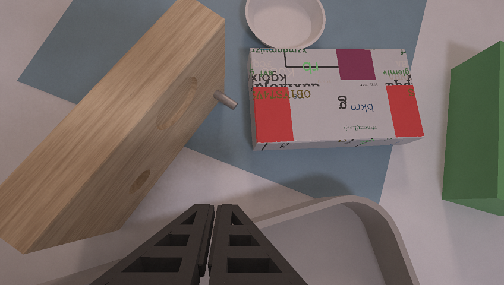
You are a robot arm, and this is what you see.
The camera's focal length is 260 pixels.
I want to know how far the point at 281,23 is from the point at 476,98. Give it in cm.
17
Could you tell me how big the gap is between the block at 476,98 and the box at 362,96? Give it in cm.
4
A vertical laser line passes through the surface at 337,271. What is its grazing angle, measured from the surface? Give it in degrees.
90
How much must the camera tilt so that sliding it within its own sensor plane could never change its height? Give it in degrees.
15
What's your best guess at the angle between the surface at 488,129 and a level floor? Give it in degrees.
90
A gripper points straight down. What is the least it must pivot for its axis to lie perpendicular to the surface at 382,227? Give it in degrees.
90
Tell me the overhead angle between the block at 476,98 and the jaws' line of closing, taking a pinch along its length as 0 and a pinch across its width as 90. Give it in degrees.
75
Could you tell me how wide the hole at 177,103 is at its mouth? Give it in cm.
3
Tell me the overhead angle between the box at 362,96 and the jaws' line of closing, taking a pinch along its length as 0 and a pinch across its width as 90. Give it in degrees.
4
